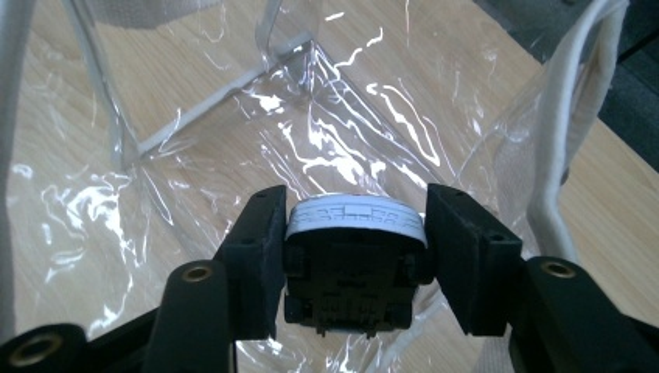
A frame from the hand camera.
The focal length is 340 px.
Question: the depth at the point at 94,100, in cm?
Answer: ~27.1 cm

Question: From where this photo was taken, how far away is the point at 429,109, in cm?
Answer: ~30.7 cm

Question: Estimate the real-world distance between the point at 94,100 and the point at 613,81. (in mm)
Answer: ~1489 mm

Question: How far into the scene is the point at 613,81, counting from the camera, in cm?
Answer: ~115.1 cm

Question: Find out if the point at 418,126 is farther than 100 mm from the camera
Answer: yes

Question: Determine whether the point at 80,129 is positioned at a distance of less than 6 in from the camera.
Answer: no

